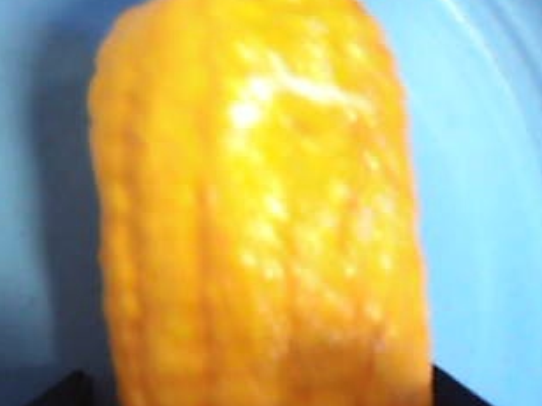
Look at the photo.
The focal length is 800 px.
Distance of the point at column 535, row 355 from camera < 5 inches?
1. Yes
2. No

2

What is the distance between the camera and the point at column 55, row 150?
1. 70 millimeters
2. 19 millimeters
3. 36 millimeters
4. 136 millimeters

4

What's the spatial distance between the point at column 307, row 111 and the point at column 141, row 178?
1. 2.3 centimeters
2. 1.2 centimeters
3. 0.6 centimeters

1

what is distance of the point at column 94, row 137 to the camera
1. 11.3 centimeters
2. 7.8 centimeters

1

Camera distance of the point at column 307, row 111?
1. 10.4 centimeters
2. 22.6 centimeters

1

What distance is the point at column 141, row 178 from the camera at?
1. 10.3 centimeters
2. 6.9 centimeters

1

